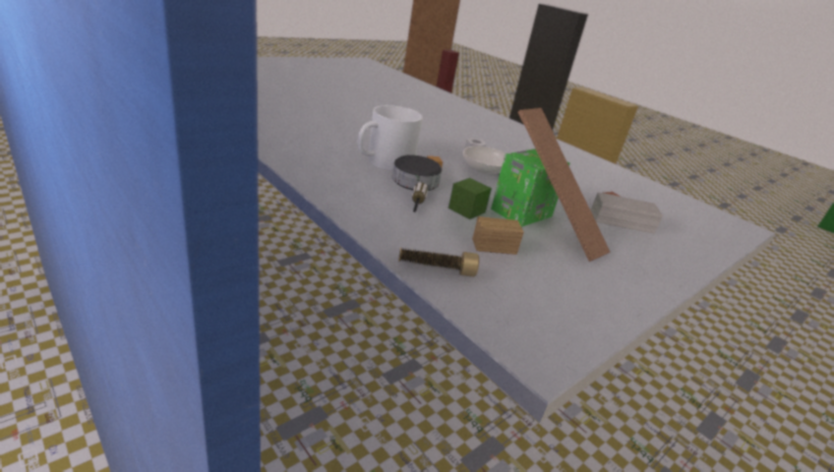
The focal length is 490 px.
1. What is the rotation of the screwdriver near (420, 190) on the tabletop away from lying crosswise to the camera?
83 deg.
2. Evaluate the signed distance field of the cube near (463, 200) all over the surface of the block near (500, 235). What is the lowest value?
6.0 centimetres.
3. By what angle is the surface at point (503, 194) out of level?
90 deg.
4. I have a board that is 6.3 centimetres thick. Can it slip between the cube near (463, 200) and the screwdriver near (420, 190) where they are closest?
No.
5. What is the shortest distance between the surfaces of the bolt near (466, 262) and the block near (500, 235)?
4.6 centimetres.
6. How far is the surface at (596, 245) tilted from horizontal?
40 deg.
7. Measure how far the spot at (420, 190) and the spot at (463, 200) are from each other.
7.3 centimetres.
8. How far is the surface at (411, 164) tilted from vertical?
89 deg.
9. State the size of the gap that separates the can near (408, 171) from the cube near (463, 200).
5.6 centimetres.
